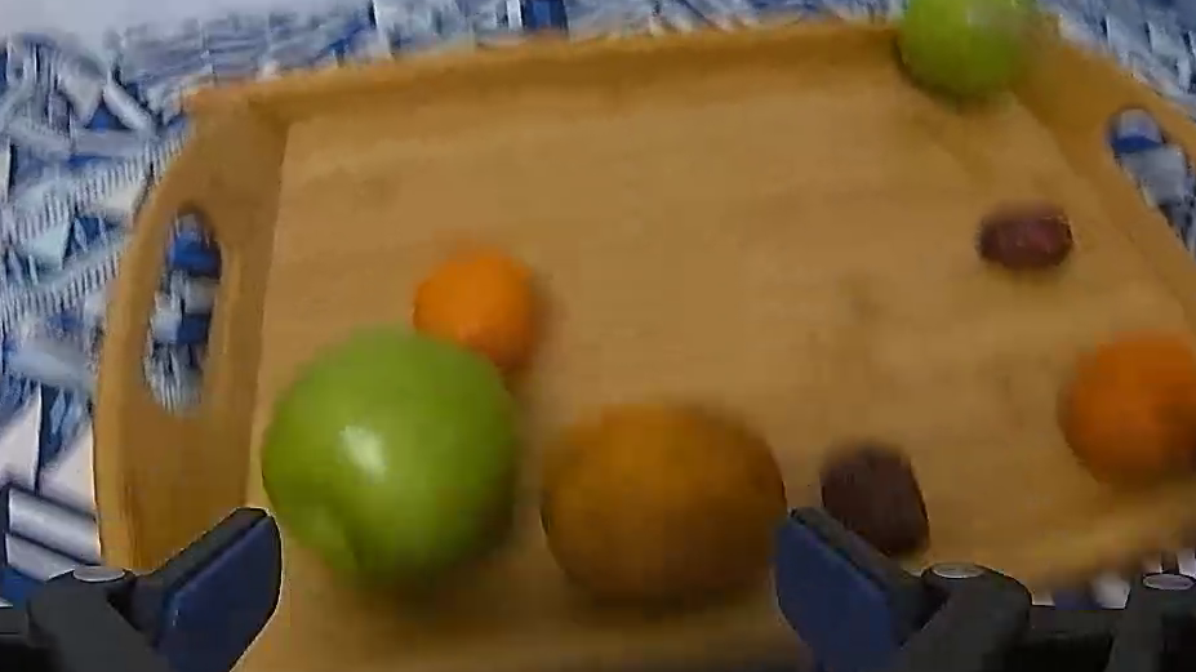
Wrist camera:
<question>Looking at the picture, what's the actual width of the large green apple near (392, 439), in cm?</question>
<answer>5.4 cm</answer>
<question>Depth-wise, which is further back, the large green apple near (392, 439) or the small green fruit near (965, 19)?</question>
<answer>the small green fruit</answer>
